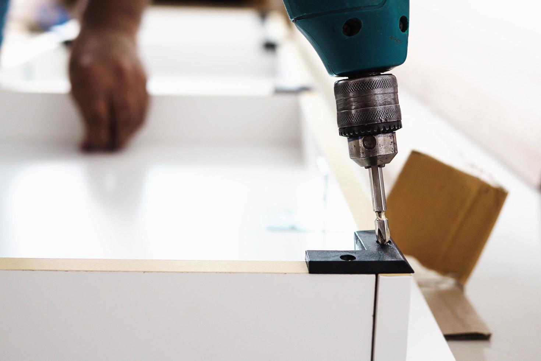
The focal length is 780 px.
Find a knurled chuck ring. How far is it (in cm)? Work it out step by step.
Location: (367, 105)
Edges: (336, 110), (398, 100)
Apparent size = sqrt((398 - 336)**2 + (110 - 100)**2) = 63 px
True size ~ 3.3 cm
Depth = focal length * true size / apparent size = 780 * 3.3 / 63 = 40.9 cm
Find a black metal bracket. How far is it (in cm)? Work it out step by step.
Location: (360, 258)
Edges: (306, 260), (403, 256)
Apparent size = sqrt((403 - 306)**2 + (260 - 256)**2) = 97 px
True size ~ 5.2 cm
Depth = focal length * true size / apparent size = 780 * 5.2 / 97 = 41.8 cm
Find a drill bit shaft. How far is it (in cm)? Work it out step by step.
Location: (379, 204)
Edges: (375, 165), (383, 244)
Apparent size = sqrt((383 - 375)**2 + (244 - 165)**2) = 79 px
True size ~ 4.4 cm
Depth = focal length * true size / apparent size = 780 * 4.4 / 79 = 43.4 cm
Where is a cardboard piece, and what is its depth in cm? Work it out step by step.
Location: (445, 235)
Edges: (431, 157), (461, 337)
Apparent size = sqrt((461 - 431)**2 + (337 - 157)**2) = 182 px
True size ~ 12.9 cm
Depth = focal length * true size / apparent size = 780 * 12.9 / 182 = 55.3 cm
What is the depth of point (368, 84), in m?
0.411
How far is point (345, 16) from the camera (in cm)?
40.5
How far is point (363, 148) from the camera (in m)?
0.416
